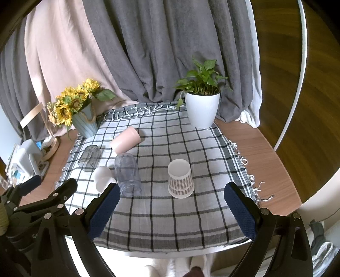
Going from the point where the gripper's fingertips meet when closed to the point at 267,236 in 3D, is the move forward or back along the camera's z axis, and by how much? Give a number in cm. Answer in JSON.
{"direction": "back", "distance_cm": 8.6}

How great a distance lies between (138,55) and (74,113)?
36.8 centimetres

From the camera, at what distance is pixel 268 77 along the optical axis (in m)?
0.360

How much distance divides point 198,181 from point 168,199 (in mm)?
99

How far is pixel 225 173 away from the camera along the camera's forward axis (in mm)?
370

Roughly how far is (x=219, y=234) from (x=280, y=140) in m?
0.399

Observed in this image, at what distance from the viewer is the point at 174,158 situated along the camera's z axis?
17.27 inches

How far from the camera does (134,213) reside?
310 mm

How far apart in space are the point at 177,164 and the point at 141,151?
0.214 m

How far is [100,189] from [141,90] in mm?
478

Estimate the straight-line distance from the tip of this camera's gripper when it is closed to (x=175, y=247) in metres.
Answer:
0.227

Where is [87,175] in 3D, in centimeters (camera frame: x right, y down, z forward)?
(-31.9, 10.8, 41.0)

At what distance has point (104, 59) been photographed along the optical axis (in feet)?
1.626

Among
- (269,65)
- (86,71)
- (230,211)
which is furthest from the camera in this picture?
(86,71)

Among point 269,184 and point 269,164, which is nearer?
point 269,184

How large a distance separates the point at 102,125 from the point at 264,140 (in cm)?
80.6

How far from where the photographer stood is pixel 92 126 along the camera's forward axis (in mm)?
567

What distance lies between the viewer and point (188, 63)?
20.26 inches

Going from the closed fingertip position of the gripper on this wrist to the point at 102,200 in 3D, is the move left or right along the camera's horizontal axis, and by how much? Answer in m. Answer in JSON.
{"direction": "left", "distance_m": 0.052}

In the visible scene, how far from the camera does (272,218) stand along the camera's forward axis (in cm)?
5.4

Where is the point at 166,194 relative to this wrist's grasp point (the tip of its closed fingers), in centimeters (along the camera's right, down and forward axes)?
(-1.5, 9.7, 21.7)

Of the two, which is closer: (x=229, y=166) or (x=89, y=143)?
(x=229, y=166)

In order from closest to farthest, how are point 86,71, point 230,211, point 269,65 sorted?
point 230,211, point 269,65, point 86,71

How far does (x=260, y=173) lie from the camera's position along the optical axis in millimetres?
355

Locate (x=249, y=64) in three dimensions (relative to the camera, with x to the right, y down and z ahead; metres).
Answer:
(0.303, -0.316, 0.369)

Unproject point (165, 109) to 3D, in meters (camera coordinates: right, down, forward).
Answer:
(-0.034, -0.188, 0.655)
